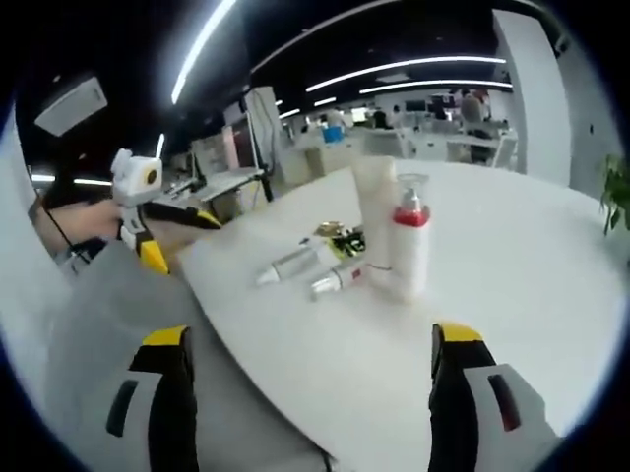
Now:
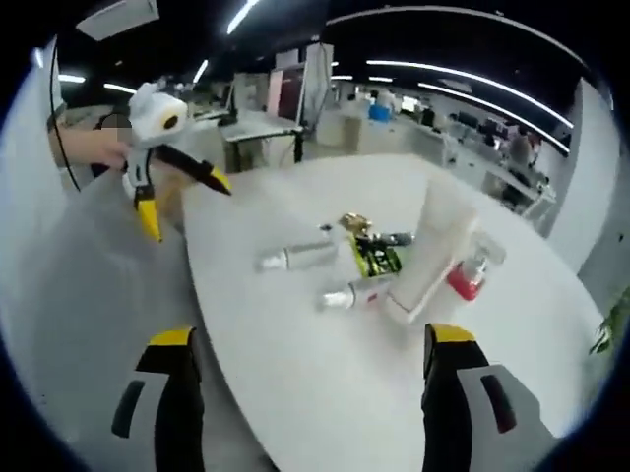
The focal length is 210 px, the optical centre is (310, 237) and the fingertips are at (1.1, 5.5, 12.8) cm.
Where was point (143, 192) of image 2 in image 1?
[143, 236]
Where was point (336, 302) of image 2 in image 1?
[324, 287]
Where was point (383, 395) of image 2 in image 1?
[390, 348]
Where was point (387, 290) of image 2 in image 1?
[365, 262]
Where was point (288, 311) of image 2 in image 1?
[288, 309]
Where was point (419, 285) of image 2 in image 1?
[383, 241]
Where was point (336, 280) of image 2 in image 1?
[321, 273]
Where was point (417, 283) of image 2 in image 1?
[381, 241]
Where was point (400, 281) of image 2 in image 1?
[369, 248]
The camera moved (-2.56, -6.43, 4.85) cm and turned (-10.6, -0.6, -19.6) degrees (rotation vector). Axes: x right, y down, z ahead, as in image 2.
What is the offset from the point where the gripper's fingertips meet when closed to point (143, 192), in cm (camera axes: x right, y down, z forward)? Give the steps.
Match in image 1: (143, 236)
Lens distortion: too large to triangulate
Estimated depth ≈ 18.2 cm
Right of the camera ≈ -19.6 cm
Down from the camera ≈ -5.3 cm
Offset = (right, down, depth) - fingertips = (-19.6, -5.3, 18.2) - (1.1, 5.5, 12.8) = (-20.7, -10.8, 5.4) cm
Would closing now pinch that exact spot? no
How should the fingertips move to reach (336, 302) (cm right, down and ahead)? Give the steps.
Match in image 1: (324, 287)
Lens distortion: small
Without the rotation = (324, 287) rotated by (10.6, 0.6, 19.6) degrees = (315, 250)
Parallax in y = 250 - 302 = -52 px
Pixels from centre = 250 - 237 = 13 px
Depth = (focal length · move down - pixels from centre · move ahead) / parallax = (210 · (-6.43) - 13 · 4.85) / (-52) = (-1350.3 - 63.05) / (-52) = -1413.35 / (-52) = 27.2 cm
Right of the camera ≈ 3.4 cm
Down from the camera ≈ 8.7 cm
Offset = (right, down, depth) - fingertips = (3.4, 8.7, 27.2) - (1.1, 5.5, 12.8) = (2.3, 3.2, 14.4) cm
Would closing now pinch that exact spot? no
